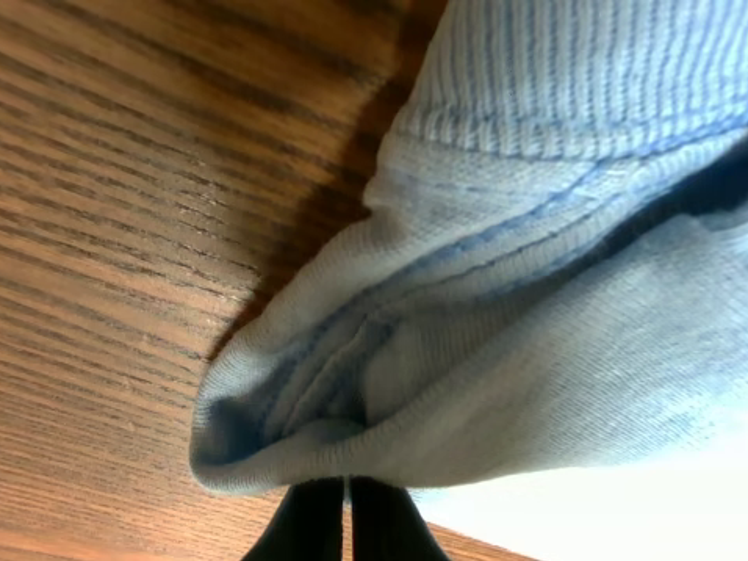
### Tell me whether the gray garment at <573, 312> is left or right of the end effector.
right

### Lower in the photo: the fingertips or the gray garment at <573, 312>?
the fingertips

